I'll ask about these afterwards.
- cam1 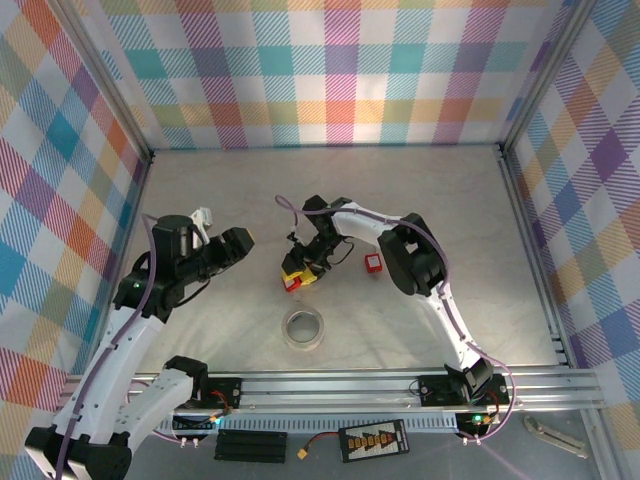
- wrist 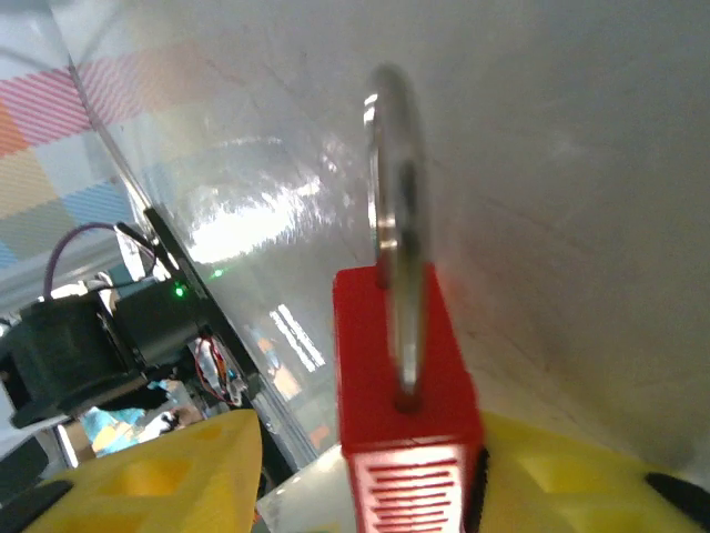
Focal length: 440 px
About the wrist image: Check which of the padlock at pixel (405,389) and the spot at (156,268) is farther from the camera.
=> spot at (156,268)
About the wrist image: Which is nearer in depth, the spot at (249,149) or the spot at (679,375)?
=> spot at (679,375)
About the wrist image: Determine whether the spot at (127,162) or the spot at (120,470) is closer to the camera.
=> spot at (120,470)
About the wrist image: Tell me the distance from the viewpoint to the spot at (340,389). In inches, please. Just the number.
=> 2.7
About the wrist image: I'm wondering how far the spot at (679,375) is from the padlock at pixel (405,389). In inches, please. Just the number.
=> 1.4
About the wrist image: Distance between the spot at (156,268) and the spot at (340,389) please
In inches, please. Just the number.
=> 15.6
